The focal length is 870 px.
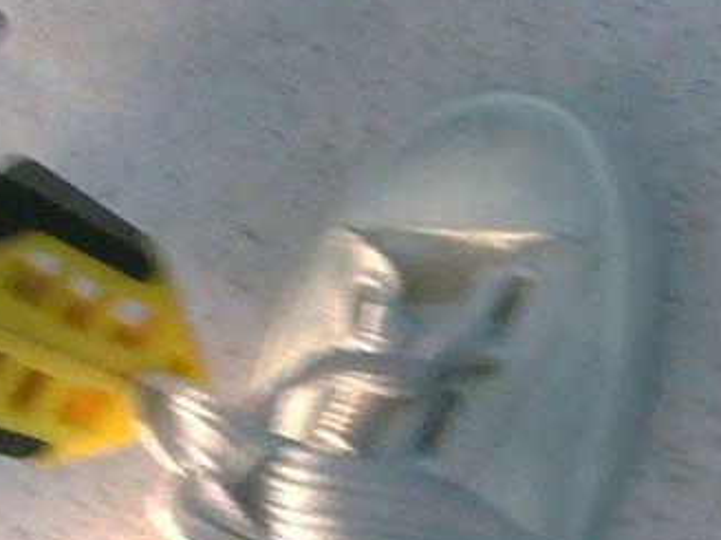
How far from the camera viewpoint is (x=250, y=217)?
294mm

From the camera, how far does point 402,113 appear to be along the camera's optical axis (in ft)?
0.951

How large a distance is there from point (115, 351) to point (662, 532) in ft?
0.469

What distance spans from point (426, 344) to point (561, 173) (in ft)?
0.172

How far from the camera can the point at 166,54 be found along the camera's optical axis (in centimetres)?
33.5

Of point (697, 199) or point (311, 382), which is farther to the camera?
point (697, 199)

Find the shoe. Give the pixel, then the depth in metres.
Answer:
(494, 338), 0.194 metres

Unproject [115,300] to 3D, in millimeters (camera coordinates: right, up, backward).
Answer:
(-49, -6, -172)

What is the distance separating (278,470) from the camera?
156mm

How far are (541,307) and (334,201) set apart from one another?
0.106 m

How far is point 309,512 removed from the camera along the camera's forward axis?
0.149 metres

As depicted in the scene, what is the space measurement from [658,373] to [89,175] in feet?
0.700

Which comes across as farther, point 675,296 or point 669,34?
point 669,34

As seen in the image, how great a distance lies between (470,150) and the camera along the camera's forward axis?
0.710ft

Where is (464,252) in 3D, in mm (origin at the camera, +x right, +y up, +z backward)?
(24, 4, -208)

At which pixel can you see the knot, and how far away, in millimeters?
[276,494], 153 millimeters

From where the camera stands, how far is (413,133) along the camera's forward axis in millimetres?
228

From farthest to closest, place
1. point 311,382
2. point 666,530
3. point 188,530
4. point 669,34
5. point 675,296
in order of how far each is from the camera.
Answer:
point 669,34 → point 675,296 → point 666,530 → point 311,382 → point 188,530

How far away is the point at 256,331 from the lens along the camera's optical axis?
0.908 feet
